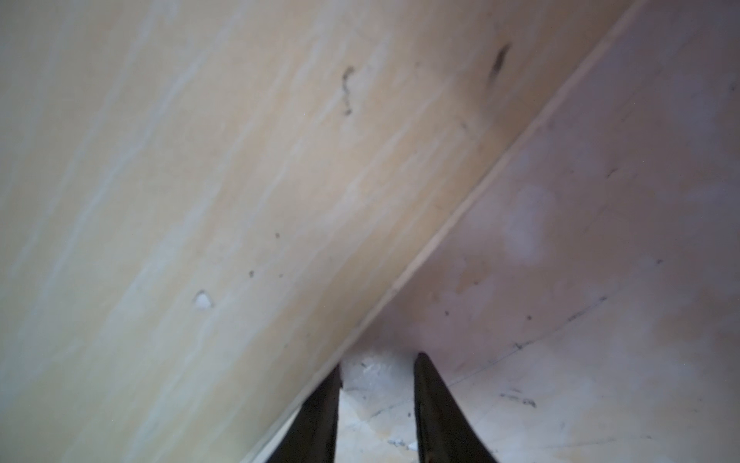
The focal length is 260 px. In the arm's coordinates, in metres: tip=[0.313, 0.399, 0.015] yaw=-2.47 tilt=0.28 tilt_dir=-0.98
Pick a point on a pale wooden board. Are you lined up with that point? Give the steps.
Pale wooden board: pixel (594, 243)
Going straight down, the gripper lands at: (373, 367)
Error right in the picture ≈ 0.075 m
Error up in the picture ≈ 0.046 m
Picture right, in the arm's axes = (cos(yaw), sin(yaw)) = (cos(-2.47), sin(-2.47)) = (-0.783, -0.622)
Picture up, in the arm's axes = (-sin(yaw), cos(yaw)) = (0.622, -0.783)
Move = error right × picture right + error up × picture up = 0.075 × (-0.783, -0.622) + 0.046 × (0.622, -0.783) = (-0.030, -0.083) m
Target = tip + move = (0.313, 0.399) + (-0.030, -0.083) = (0.283, 0.316) m
Length of the move = √((-0.030)² + (-0.083)²) = 0.088 m
Lined up (within 0.02 m)? 0.088 ≥ 0.02, so no
